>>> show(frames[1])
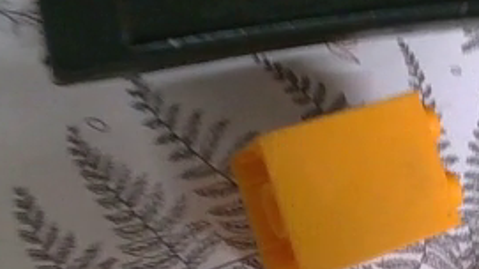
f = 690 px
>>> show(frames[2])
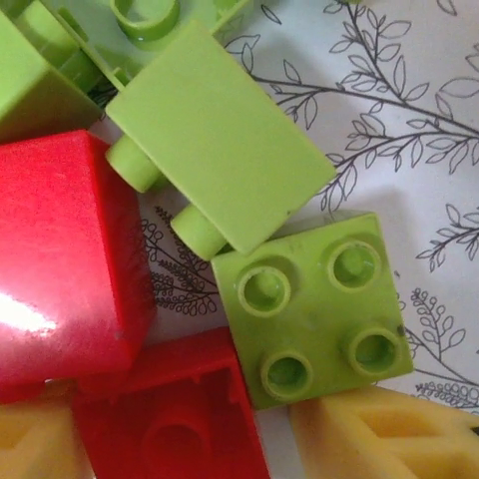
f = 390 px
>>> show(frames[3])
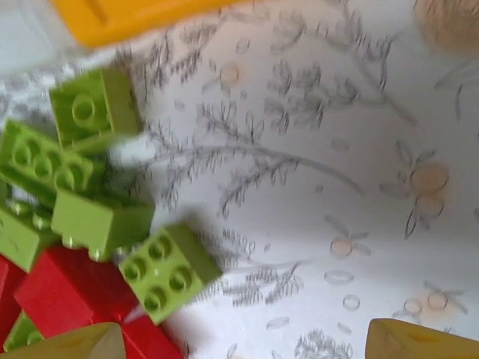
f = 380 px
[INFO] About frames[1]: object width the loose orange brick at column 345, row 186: 1.2 inches
